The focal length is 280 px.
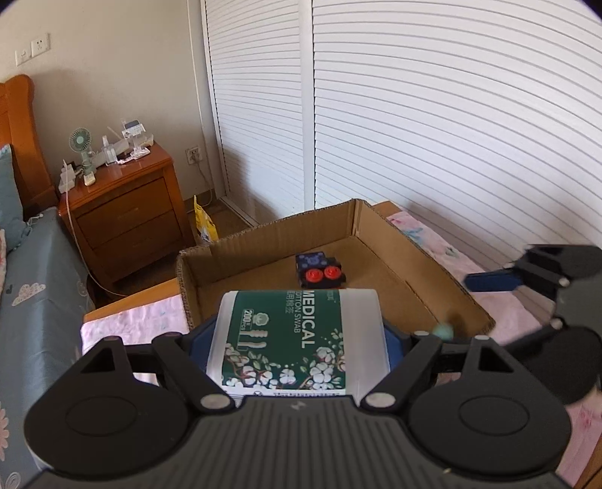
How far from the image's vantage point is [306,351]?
0.356 feet

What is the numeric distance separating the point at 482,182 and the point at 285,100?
0.617 m

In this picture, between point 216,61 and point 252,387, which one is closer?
point 252,387

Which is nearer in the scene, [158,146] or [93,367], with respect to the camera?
[93,367]

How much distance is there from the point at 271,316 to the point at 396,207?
42.8 centimetres

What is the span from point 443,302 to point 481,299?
0.332ft

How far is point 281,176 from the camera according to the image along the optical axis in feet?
3.311

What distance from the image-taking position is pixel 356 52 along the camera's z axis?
0.479 meters

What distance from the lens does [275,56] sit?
698 mm

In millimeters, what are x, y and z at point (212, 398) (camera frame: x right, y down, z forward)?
(-21, 36, 60)

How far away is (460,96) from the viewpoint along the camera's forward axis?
36.6cm

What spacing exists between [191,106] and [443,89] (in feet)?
3.992

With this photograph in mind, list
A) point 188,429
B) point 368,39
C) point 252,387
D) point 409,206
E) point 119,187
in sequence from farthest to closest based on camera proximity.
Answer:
1. point 119,187
2. point 409,206
3. point 368,39
4. point 252,387
5. point 188,429

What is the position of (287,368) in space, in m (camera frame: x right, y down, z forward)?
(-0.004, 0.046, 0.104)

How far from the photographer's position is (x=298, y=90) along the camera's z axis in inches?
27.41

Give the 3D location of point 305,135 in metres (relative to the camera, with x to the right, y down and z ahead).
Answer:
(0.023, -0.332, 0.748)

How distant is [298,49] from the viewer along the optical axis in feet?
2.004

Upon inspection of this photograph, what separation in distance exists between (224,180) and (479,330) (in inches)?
58.56

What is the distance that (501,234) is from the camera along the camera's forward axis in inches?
16.57

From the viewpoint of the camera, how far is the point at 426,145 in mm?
477

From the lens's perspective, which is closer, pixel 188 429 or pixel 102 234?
pixel 188 429

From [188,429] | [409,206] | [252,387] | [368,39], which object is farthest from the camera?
[409,206]

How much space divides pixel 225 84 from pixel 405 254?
1117mm
